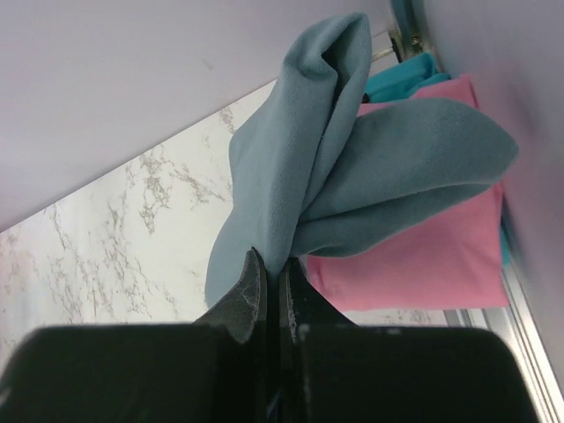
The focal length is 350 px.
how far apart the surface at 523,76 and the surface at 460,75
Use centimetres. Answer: approximately 13.8 cm
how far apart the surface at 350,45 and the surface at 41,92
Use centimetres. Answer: approximately 39.9 cm
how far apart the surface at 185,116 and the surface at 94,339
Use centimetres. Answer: approximately 49.8 cm
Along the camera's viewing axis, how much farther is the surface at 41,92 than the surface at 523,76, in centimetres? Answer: approximately 22.3 cm
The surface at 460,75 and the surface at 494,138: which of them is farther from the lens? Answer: the surface at 460,75
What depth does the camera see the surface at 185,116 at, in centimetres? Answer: approximately 49.3 cm
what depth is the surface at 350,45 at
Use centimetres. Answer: approximately 13.6 cm
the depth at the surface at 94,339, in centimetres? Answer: approximately 3.3 cm
